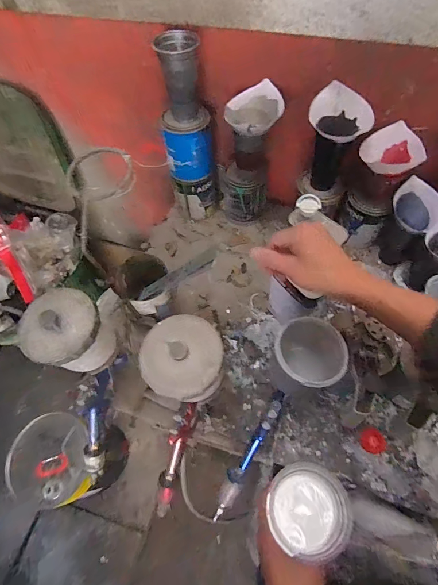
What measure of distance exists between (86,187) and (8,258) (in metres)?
0.34

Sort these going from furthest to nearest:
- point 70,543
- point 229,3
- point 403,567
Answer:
1. point 70,543
2. point 403,567
3. point 229,3

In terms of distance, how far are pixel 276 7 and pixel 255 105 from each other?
0.15m

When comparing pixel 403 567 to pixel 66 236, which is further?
pixel 66 236

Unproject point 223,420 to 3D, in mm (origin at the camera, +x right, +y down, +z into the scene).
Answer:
(9, 244, 639)

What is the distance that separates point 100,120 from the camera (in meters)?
0.88

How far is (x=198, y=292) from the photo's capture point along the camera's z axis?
0.77 meters

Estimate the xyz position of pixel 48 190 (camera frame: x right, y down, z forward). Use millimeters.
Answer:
(-556, -334, 1098)

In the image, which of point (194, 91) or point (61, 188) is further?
point (61, 188)

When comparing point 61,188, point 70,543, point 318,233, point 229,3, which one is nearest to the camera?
point 318,233

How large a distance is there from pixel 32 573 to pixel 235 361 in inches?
45.26

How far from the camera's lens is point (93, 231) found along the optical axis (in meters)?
1.26

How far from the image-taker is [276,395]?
543mm

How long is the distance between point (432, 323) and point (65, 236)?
104.5 cm

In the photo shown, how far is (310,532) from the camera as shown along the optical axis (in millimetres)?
357

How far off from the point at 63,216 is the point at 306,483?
102.0cm

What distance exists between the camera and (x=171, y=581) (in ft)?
3.96

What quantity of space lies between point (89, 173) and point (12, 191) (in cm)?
28.0

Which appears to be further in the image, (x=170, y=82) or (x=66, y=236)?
(x=66, y=236)

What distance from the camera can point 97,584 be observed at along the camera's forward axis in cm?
119.4

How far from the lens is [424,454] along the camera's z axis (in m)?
0.58

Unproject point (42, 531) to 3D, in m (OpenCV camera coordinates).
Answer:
(-0.627, 0.853, 1.226)

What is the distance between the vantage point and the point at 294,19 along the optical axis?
21.37 inches
